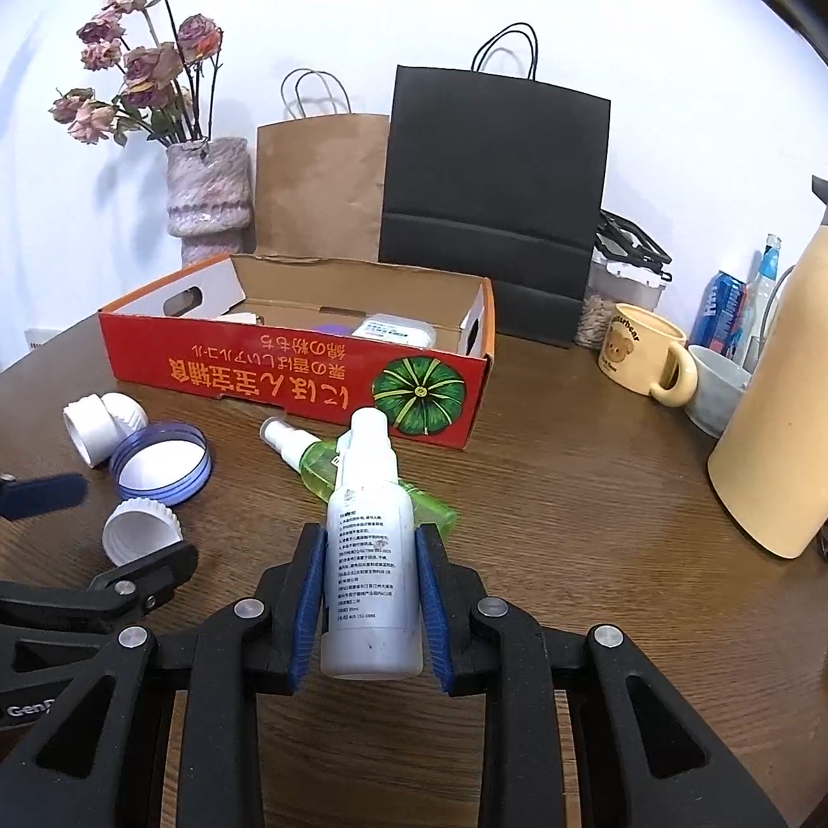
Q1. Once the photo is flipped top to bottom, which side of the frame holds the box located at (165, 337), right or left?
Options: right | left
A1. left

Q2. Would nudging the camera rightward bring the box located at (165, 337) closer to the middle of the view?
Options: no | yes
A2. no

